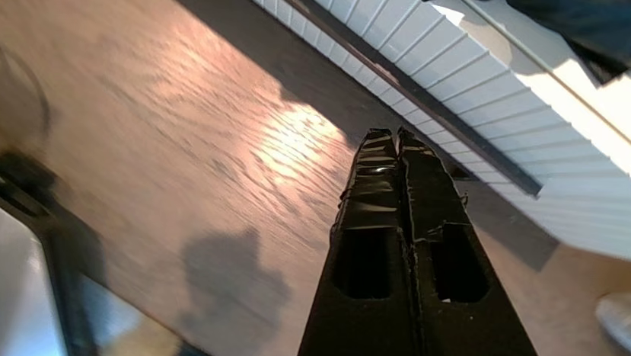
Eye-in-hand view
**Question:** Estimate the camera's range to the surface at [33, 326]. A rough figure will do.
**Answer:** 49 cm

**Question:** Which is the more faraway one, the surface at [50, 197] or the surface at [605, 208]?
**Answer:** The surface at [50, 197]

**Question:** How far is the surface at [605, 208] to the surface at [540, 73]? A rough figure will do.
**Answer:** 19 cm

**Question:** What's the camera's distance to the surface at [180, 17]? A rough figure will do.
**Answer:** 75 cm

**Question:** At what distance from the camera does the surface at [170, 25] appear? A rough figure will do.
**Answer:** 74 cm

